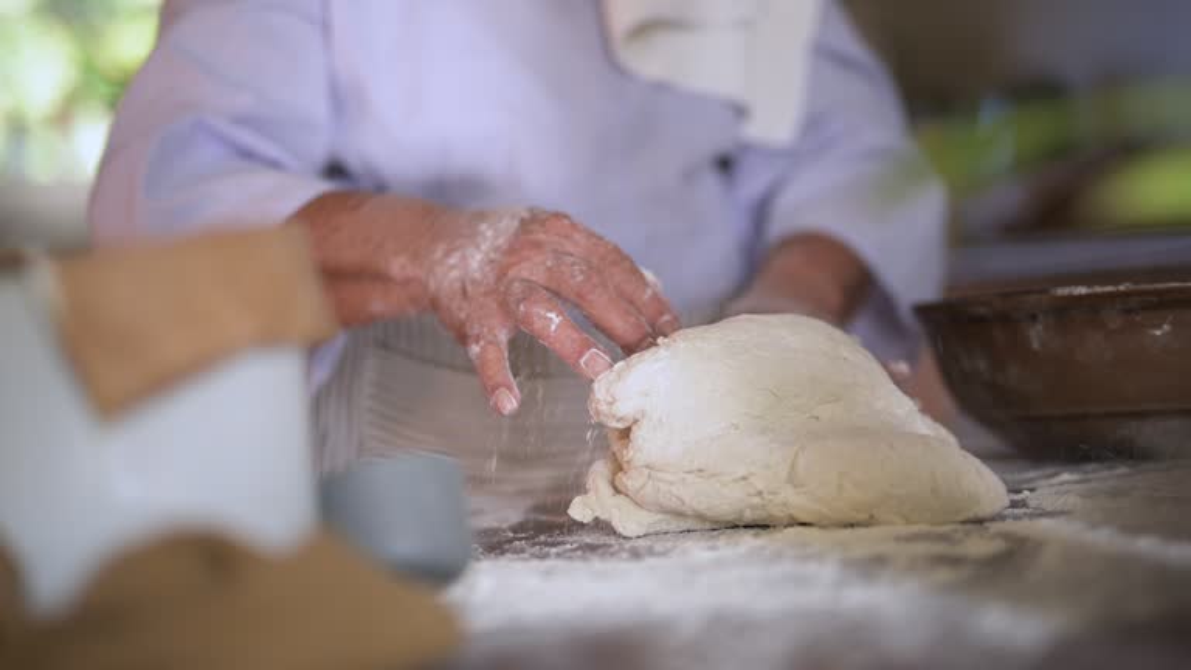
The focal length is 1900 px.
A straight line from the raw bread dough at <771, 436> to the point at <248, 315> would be 394 mm long.
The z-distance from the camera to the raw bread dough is 1048 mm.
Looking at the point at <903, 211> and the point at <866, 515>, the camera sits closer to the point at <866, 515>.
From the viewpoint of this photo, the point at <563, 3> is 1398 mm away.
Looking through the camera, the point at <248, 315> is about 736 mm away.
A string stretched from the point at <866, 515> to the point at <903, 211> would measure 547 mm.
